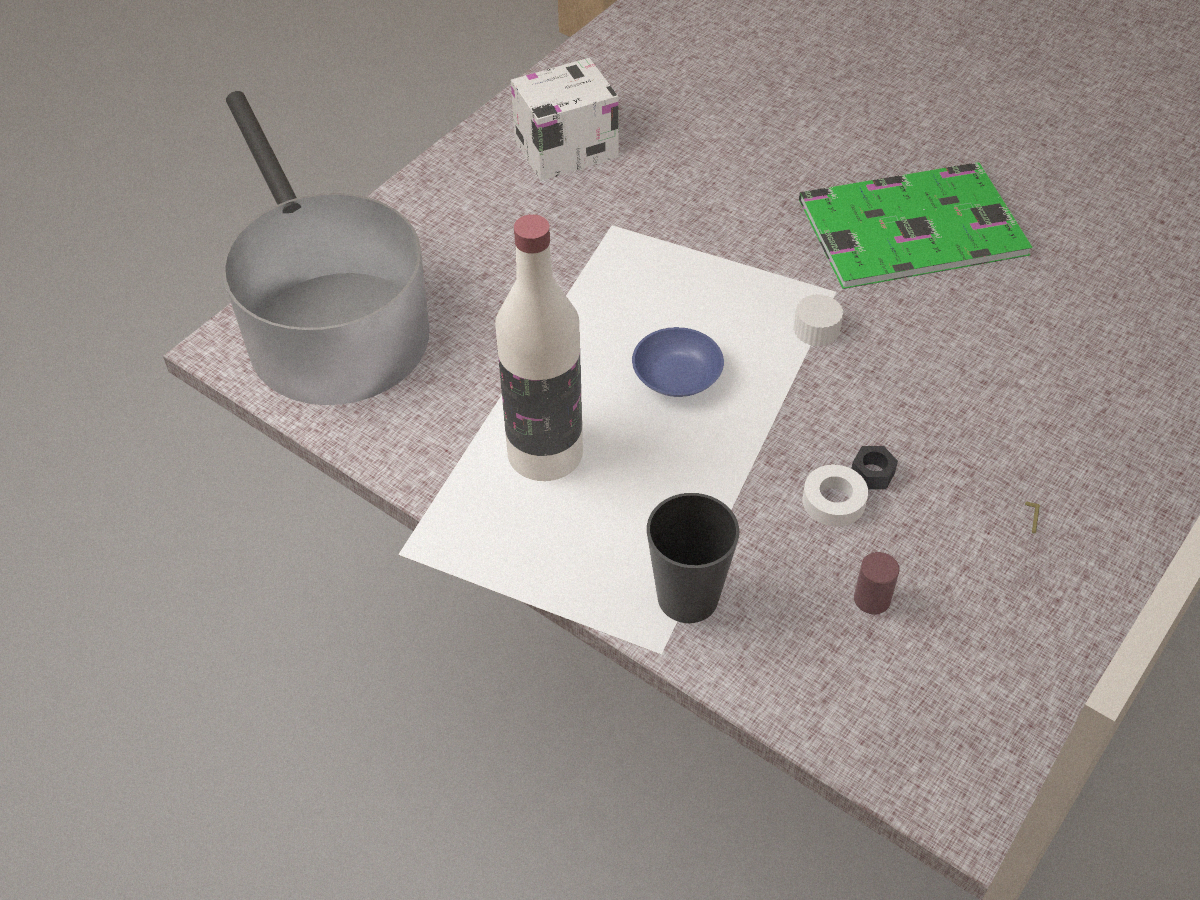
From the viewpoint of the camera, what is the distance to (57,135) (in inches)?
117.95

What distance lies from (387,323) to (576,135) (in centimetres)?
38.9

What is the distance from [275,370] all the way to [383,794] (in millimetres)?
835

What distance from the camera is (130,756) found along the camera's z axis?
2.094m

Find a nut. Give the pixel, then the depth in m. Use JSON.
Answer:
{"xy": [879, 460], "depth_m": 1.410}

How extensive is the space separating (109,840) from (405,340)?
99.5cm

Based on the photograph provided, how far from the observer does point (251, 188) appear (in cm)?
288.5

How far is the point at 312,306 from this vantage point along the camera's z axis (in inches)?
61.30

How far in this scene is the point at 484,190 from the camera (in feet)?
5.515

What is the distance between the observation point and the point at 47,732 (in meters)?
2.119

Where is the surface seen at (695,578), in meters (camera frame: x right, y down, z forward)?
(0.082, 0.111, 1.228)

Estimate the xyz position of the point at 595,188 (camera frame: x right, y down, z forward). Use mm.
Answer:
(-5, -309, 1682)

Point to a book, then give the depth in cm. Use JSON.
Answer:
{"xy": [913, 225], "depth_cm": 161.9}

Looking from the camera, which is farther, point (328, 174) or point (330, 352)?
point (328, 174)

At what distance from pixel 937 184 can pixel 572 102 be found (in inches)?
17.14

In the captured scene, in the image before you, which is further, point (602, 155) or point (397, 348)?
point (602, 155)

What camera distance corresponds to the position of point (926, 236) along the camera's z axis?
1607mm

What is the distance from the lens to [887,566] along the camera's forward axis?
1278mm

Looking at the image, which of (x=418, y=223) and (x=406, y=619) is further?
(x=406, y=619)
